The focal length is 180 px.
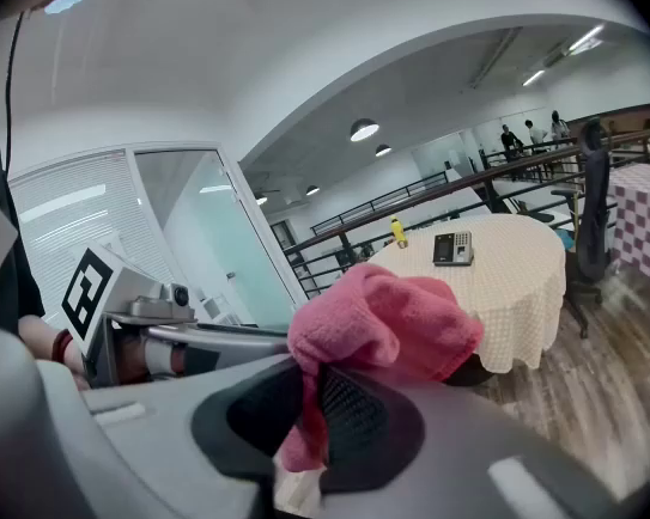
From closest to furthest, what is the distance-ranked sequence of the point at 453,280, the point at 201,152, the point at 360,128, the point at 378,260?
1. the point at 453,280
2. the point at 378,260
3. the point at 201,152
4. the point at 360,128

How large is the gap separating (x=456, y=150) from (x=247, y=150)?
331.82 inches

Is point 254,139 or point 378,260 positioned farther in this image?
point 254,139

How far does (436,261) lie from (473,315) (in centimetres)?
38.6

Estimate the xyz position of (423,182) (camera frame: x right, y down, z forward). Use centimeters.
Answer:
(415.5, -324.7, 684.1)

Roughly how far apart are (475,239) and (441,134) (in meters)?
8.10

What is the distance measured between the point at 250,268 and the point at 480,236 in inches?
95.75

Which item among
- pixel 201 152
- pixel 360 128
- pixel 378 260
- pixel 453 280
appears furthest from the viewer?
pixel 360 128

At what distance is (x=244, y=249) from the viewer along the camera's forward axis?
2.25 metres

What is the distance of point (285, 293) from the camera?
227.2 centimetres

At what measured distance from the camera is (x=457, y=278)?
64.9 centimetres

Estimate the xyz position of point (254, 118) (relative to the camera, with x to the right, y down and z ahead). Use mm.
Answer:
(-829, -1715, 1771)

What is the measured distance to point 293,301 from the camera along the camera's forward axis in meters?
2.28

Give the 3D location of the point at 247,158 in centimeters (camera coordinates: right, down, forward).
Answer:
(-100.0, -133.3, 206.1)

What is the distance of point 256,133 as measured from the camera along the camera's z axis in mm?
1825

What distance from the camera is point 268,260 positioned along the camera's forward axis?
216.5 centimetres

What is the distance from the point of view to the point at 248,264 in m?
2.34

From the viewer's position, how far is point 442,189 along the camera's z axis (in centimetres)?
143.0

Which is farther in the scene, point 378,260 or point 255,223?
point 255,223

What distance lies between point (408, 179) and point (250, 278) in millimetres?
7363

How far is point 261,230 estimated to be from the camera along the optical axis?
2.11 meters

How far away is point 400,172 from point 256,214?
698.9cm
